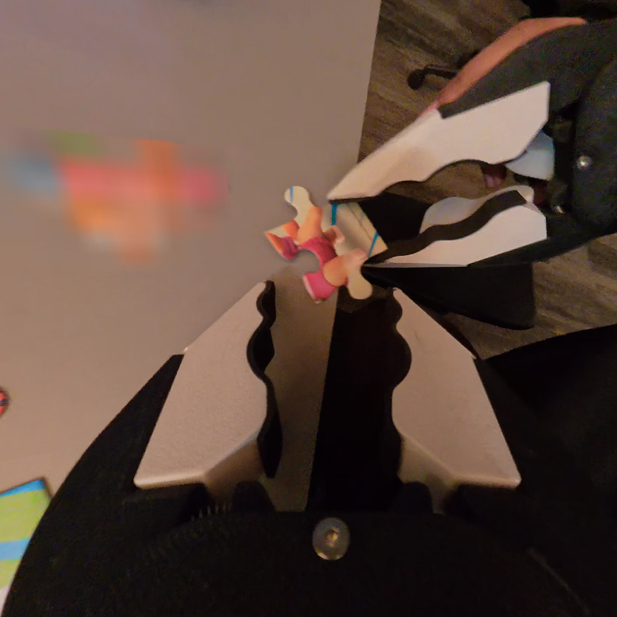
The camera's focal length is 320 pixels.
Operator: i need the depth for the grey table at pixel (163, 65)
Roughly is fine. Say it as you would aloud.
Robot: eighteen centimetres
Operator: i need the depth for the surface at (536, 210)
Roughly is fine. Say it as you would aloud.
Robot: fifteen centimetres
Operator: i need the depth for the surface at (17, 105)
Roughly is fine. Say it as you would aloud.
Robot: sixteen centimetres
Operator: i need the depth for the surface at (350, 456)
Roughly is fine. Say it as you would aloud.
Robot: fifteen centimetres
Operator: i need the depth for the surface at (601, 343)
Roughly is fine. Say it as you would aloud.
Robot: eighteen centimetres
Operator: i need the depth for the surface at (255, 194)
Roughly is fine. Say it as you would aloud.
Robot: seventeen centimetres
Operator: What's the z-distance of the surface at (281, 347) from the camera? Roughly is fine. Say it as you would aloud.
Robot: fifteen centimetres
